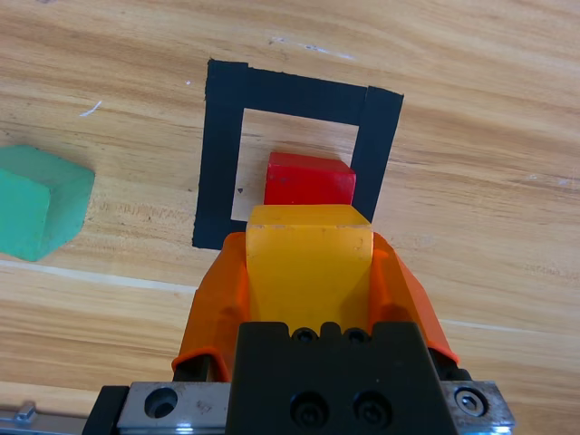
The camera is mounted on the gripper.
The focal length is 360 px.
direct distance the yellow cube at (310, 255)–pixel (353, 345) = 4.6cm
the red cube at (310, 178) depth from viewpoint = 16.0cm
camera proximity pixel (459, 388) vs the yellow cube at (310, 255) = Pixel (459, 388)
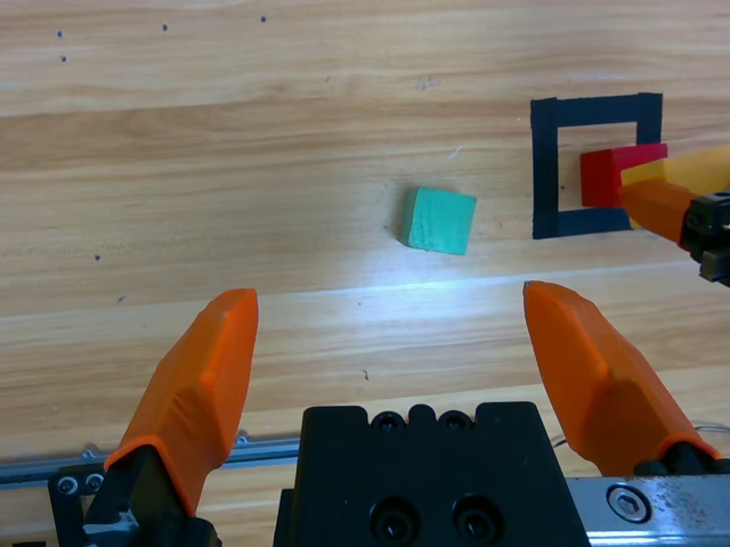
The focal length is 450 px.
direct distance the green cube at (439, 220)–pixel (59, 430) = 32.9cm
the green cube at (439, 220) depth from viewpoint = 29.8cm
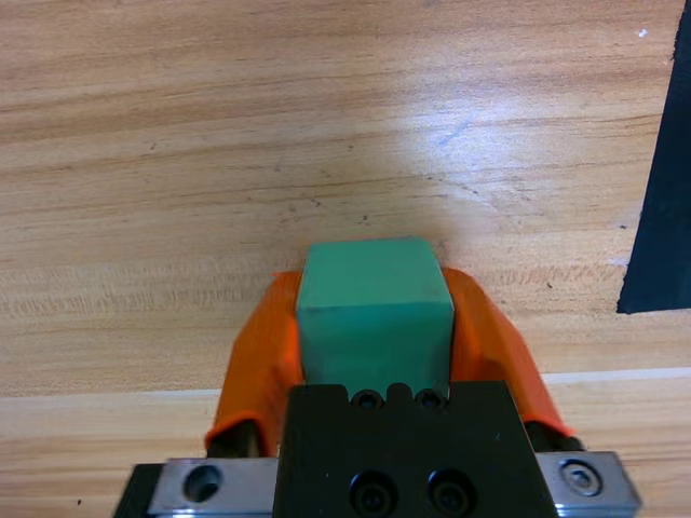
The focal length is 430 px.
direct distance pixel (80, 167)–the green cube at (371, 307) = 10.5cm
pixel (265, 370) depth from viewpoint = 9.4cm
